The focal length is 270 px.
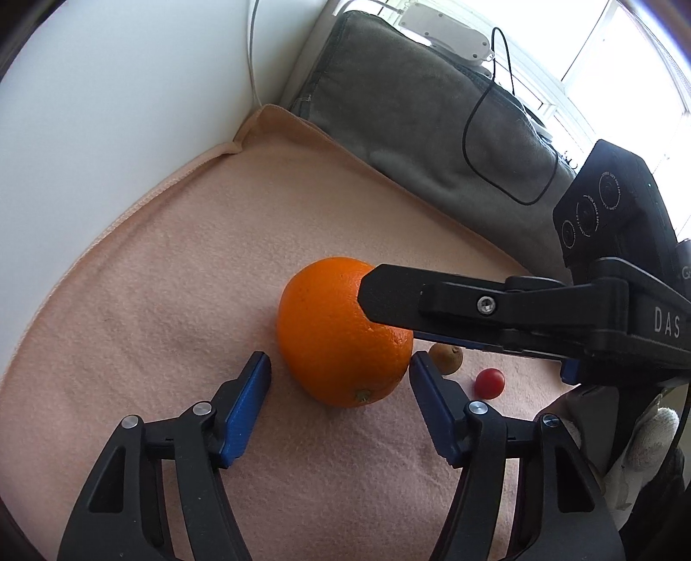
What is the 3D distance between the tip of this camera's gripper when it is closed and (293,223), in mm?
113

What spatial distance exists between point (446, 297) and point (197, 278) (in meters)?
0.13

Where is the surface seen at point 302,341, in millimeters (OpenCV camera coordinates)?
(-15, 21, 100)

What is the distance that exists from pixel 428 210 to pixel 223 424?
32.9 cm

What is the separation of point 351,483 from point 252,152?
0.925 ft

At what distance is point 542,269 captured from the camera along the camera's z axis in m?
0.35

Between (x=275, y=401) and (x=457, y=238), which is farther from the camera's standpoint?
(x=457, y=238)

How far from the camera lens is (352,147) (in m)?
0.30

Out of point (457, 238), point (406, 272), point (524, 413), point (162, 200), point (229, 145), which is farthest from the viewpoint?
point (457, 238)

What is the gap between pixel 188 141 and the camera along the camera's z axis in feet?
0.51

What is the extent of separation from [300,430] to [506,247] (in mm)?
374

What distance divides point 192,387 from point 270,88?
0.29m

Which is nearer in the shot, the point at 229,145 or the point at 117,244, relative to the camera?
the point at 117,244

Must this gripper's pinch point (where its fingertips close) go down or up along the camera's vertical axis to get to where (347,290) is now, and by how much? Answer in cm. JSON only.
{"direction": "up", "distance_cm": 3.3}

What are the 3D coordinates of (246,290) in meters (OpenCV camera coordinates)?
(-0.053, 0.002, 0.143)

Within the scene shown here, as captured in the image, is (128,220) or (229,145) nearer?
(128,220)

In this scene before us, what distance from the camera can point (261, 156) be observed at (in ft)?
0.78

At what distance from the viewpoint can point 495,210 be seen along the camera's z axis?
300 mm

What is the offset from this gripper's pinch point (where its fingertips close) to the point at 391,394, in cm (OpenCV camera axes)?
(3.0, 2.8, 1.3)

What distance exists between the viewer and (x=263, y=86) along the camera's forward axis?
0.684 feet

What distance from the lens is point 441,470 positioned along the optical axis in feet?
0.40

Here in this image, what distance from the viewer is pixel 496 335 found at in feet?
0.20

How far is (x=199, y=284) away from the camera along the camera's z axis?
13.1cm

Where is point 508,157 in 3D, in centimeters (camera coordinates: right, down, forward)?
(21.0, -16.2, 25.4)

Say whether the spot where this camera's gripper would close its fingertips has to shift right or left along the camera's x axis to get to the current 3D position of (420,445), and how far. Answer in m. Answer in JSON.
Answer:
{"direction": "right", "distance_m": 0.046}

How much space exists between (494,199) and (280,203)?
27.1cm

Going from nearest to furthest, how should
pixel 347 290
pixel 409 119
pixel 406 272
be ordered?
pixel 406 272, pixel 347 290, pixel 409 119
